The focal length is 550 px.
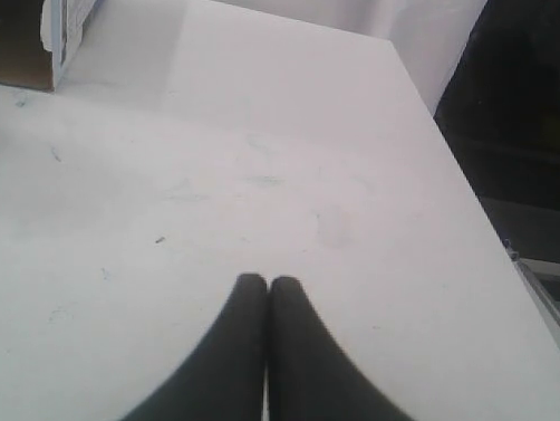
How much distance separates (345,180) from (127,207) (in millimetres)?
184

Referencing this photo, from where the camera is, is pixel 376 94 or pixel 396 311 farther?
pixel 376 94

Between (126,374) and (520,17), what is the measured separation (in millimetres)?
1994

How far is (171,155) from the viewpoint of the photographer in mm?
426

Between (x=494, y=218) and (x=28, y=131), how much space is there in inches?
69.98

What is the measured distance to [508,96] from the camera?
82.66 inches

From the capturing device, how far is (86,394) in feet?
0.879

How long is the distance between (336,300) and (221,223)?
0.094 metres

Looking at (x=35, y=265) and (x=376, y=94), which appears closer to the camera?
(x=35, y=265)

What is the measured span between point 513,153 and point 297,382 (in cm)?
245.9

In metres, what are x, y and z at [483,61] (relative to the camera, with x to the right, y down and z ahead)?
(0.744, -0.543, 2.005)

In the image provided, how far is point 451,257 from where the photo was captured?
0.420m

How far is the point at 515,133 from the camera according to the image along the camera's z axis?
221.0 centimetres

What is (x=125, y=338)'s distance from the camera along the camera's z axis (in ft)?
0.969

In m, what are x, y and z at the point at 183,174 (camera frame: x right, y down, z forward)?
(-0.073, -0.027, 0.412)

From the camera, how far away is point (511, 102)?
2118 millimetres

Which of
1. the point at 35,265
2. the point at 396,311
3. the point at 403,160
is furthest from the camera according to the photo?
the point at 403,160

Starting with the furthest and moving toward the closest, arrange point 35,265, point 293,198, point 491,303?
1. point 293,198
2. point 491,303
3. point 35,265

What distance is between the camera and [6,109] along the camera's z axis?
415 millimetres

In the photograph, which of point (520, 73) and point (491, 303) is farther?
point (520, 73)

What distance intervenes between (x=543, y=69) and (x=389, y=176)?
1840 mm

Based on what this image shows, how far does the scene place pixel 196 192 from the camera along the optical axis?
400mm

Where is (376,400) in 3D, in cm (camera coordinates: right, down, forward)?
(1.3, 2.5, 7.6)
